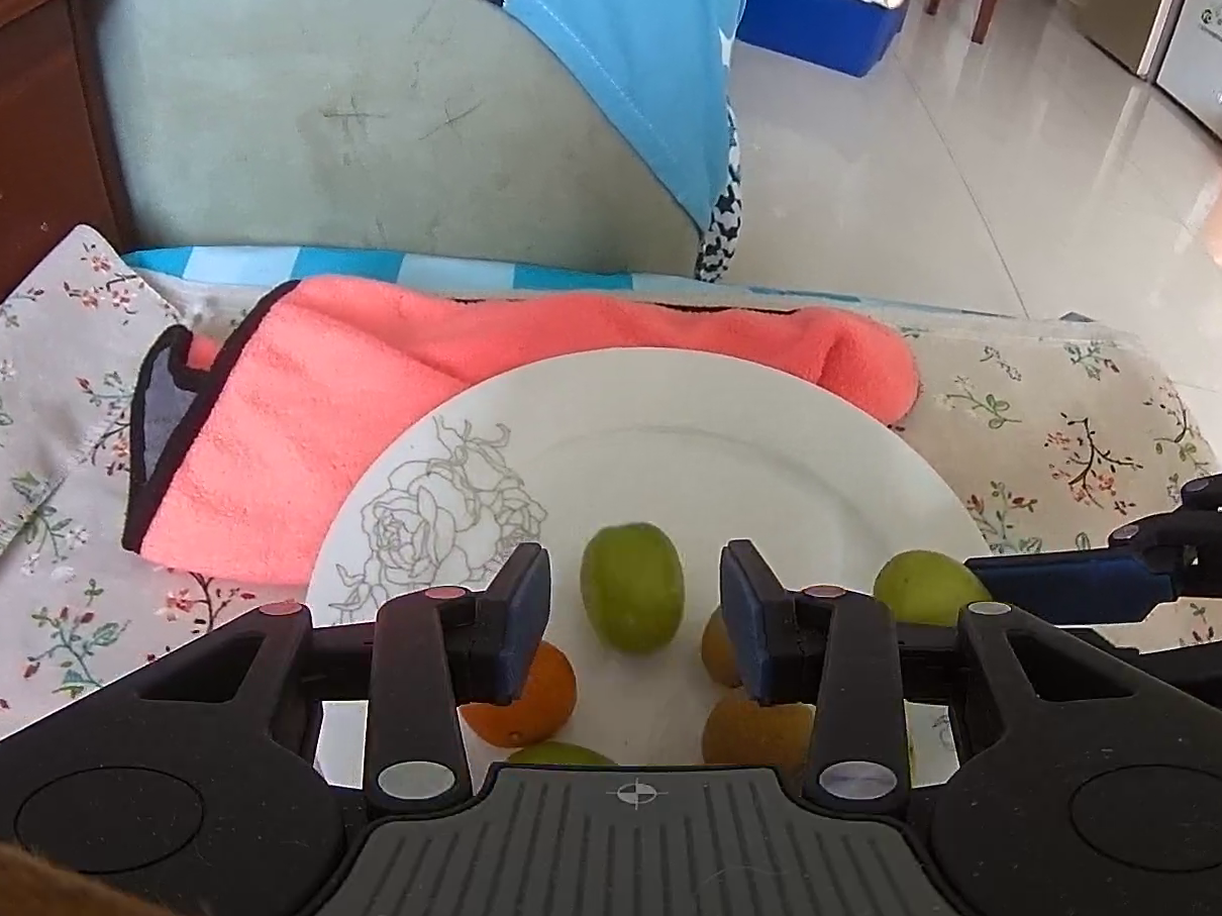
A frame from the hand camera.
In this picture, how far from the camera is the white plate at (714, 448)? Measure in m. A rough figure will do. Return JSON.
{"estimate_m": 0.25}

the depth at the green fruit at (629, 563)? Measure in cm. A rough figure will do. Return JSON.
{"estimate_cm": 20}

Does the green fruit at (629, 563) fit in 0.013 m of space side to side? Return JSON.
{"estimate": false}

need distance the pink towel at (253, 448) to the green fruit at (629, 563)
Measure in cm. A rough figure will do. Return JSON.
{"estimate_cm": 12}

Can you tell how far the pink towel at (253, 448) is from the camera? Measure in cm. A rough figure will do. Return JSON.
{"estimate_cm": 22}

